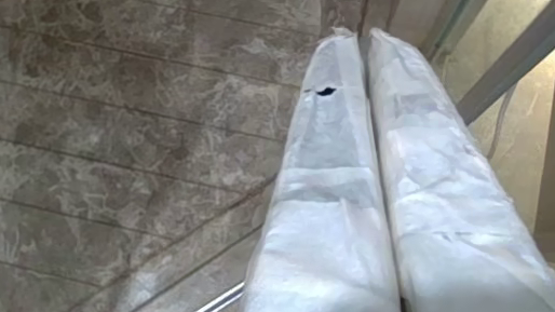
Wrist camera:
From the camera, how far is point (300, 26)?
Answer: 0.930 m
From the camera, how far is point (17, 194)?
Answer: 0.892 m
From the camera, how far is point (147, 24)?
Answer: 0.933 m
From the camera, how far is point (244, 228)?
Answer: 0.894 m
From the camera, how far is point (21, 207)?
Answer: 0.890 m
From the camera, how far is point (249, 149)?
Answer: 0.904 m
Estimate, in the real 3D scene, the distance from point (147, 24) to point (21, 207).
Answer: 0.283 m
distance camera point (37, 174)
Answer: 0.897 m
